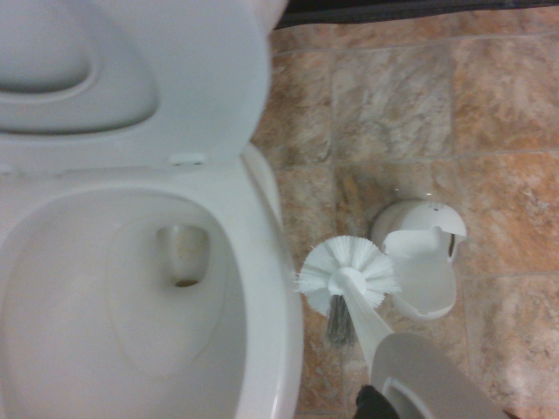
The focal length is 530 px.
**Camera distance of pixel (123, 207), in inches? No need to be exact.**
24 in.

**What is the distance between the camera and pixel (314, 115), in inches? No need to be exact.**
35 in.

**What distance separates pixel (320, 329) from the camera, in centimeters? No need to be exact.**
86 cm.

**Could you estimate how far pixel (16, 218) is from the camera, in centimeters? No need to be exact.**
51 cm.

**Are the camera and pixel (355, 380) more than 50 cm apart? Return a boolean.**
True

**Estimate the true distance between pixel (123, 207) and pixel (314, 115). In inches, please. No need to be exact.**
16 in.

